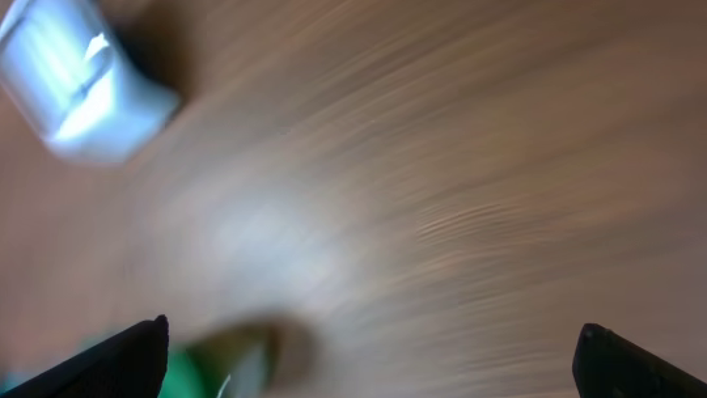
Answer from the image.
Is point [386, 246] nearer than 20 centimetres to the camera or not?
no

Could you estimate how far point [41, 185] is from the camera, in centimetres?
about 50.1 centimetres

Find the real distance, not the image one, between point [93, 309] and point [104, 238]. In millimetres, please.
about 79 millimetres

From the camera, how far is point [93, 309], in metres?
about 0.467 metres

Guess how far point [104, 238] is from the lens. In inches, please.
about 17.9 inches

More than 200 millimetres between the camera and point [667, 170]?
yes

